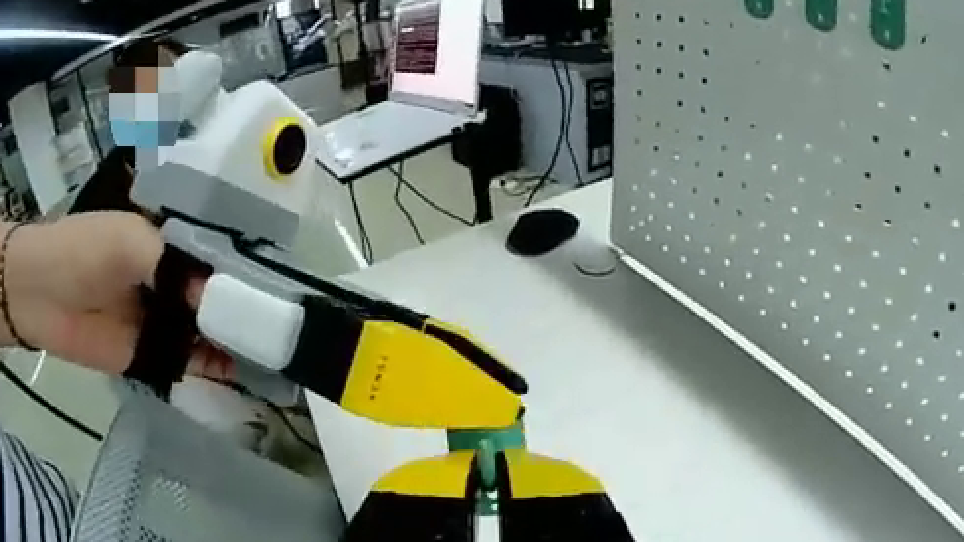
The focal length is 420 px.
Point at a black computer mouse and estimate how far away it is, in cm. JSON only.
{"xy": [539, 232], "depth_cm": 54.3}
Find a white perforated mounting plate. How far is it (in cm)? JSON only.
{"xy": [798, 155], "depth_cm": 23.9}
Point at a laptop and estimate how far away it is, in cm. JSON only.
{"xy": [438, 44], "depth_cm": 69.5}
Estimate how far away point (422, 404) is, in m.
0.12
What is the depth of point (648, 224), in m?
0.43
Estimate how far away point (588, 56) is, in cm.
222.0
